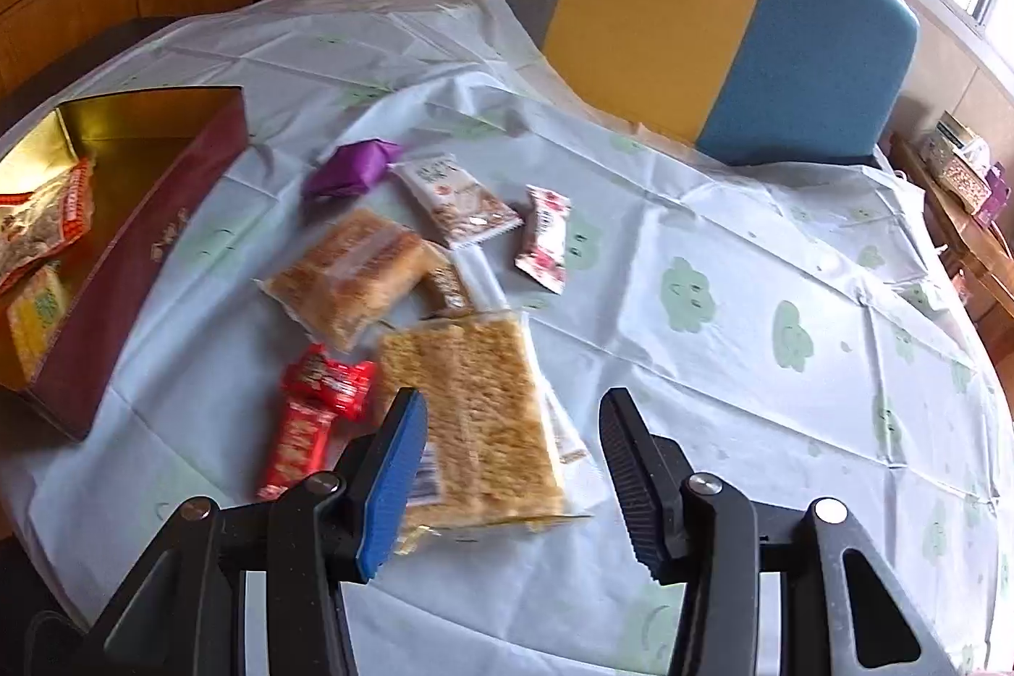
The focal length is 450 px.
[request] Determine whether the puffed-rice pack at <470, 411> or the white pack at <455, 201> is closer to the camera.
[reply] The puffed-rice pack.
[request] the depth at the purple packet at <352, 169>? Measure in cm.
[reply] 27.5 centimeters.
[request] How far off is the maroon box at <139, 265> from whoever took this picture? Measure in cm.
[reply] 19.0 centimeters.
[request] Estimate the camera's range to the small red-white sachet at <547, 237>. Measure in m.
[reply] 0.284 meters.
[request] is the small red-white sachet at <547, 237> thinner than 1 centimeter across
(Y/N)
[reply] N.
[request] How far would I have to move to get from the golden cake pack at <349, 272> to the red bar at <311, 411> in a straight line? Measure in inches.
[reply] 2.9 inches.
